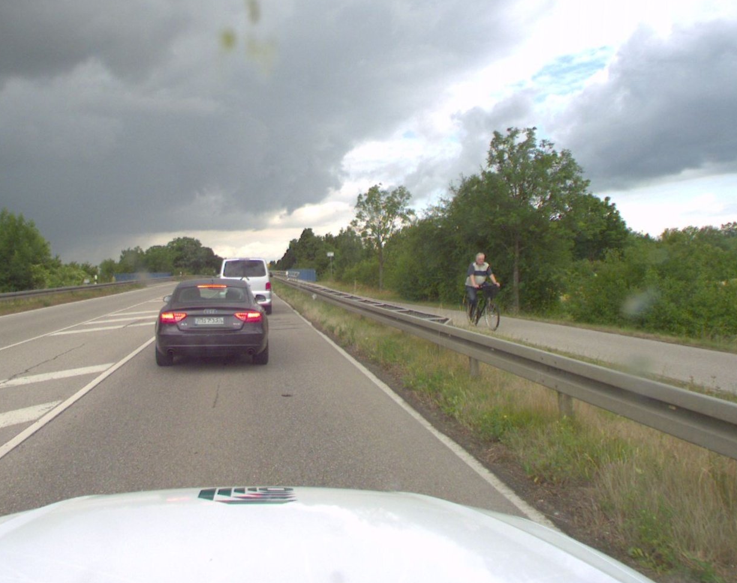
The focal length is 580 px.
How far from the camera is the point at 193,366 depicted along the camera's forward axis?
8.98m

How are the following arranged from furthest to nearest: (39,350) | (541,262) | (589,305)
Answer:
1. (541,262)
2. (589,305)
3. (39,350)

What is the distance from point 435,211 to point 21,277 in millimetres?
22809

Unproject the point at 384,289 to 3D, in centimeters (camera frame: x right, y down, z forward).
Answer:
(56, -11, 3356)

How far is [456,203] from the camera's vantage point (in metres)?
23.3

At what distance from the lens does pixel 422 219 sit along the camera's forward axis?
24372 millimetres

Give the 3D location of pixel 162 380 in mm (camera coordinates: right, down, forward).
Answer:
(-2929, 1266, 7879)

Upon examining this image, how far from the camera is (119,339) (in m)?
12.2

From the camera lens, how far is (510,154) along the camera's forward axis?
19.6m

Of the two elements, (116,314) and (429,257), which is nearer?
(116,314)

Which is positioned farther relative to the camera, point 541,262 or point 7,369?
point 541,262

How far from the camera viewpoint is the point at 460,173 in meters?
21.9

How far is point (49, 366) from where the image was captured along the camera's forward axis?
8583 millimetres

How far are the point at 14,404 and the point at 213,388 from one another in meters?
2.49

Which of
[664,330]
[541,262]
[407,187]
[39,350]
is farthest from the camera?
[407,187]

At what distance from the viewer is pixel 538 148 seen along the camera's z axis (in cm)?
1992

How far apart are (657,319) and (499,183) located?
595cm

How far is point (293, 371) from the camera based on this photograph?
877cm

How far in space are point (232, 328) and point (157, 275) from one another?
6350 cm

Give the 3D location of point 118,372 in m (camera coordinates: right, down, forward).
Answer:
(-3.78, 1.23, 8.27)

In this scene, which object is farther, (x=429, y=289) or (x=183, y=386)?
(x=429, y=289)

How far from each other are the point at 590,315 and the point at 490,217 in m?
4.32

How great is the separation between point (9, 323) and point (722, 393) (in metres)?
17.0
